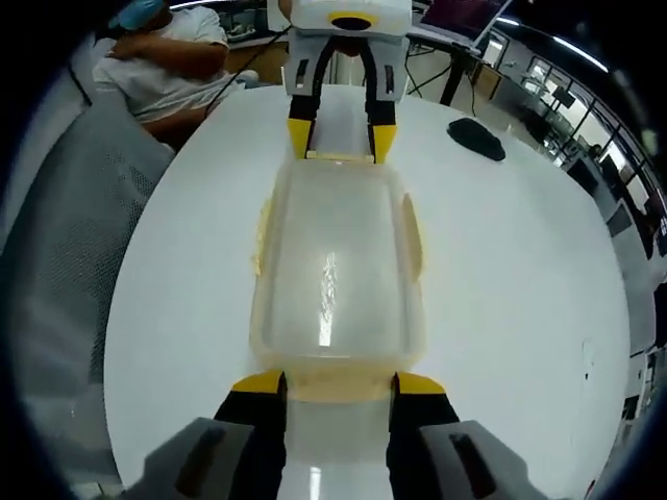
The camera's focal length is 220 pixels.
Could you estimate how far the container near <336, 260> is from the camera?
0.16 m
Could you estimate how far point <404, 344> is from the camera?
0.14 m
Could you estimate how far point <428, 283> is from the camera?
0.16 m
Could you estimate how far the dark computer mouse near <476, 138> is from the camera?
0.23 m
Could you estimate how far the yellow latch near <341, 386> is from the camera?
0.12 m
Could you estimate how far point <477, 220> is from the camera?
0.19 m
